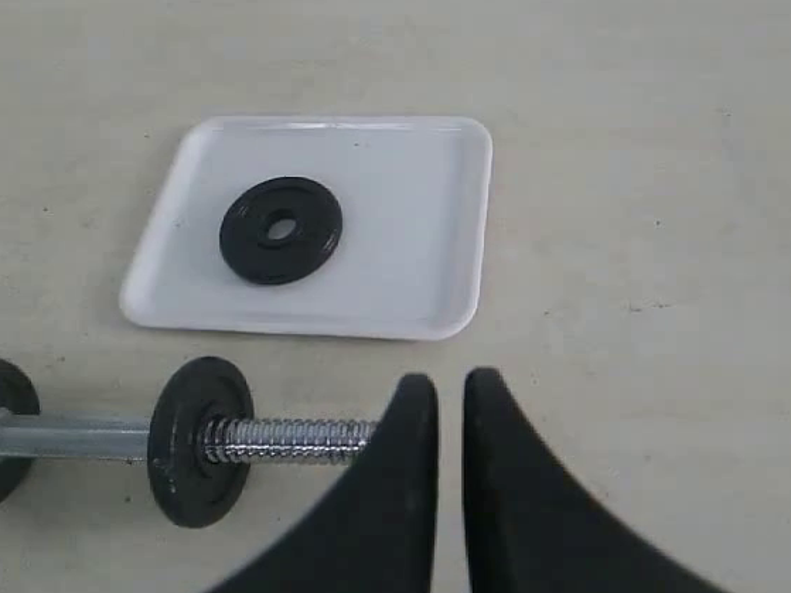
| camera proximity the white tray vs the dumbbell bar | the dumbbell bar |
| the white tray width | 10.2 in |
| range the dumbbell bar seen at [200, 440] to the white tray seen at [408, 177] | 9.7 in |
